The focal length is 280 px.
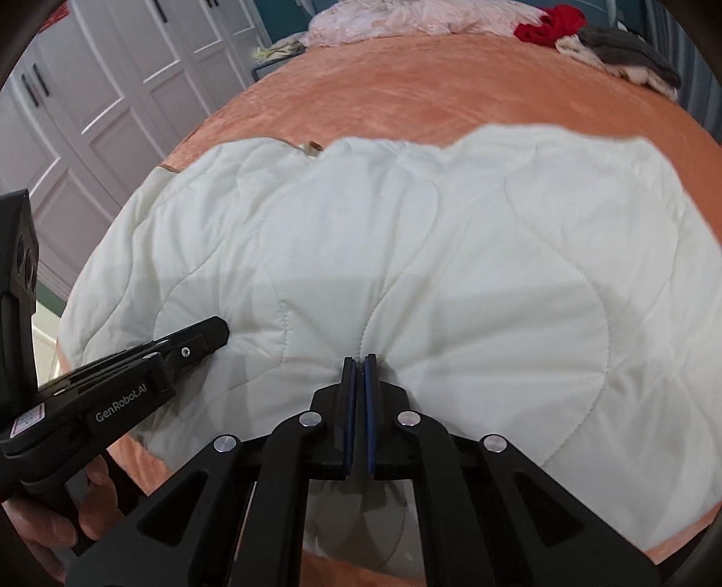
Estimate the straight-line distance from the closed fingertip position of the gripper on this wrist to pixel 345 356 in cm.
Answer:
1.7

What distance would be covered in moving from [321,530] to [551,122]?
41.8 cm

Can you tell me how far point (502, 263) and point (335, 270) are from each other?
76 millimetres

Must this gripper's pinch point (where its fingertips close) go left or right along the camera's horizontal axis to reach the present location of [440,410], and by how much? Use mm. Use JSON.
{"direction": "right", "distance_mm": 30}

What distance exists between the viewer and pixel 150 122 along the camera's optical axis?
0.808m

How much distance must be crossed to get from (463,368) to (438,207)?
77 millimetres

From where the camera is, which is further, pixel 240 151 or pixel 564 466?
pixel 240 151

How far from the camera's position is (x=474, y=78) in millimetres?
337

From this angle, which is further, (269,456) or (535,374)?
(535,374)

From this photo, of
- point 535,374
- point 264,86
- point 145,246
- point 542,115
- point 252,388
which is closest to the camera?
point 535,374

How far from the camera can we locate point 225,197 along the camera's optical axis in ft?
0.607

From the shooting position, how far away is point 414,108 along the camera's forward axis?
0.300 meters

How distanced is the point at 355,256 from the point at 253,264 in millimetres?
60

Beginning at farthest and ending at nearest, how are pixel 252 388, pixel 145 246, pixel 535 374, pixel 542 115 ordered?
pixel 542 115
pixel 145 246
pixel 252 388
pixel 535 374

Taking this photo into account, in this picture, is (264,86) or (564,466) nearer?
(564,466)

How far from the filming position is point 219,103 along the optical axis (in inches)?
45.63

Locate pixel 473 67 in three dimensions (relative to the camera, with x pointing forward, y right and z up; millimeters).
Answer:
(378, 225, 449)

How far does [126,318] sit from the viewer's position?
0.469 ft

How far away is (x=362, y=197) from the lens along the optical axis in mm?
146

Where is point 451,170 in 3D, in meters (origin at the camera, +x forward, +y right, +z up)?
(0.144, 0.053, 0.071)

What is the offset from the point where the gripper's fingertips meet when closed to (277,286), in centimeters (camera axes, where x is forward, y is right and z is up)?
(0.8, -4.2, 4.1)

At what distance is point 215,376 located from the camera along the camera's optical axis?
0.128m

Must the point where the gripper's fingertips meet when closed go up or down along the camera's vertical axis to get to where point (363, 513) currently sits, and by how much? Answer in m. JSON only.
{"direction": "down", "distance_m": 0.049}

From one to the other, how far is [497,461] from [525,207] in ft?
0.370

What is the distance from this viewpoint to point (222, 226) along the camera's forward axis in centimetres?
17.0

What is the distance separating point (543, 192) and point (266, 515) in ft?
0.544

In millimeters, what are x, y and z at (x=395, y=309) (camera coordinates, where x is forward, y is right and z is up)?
(119, 16, -6)
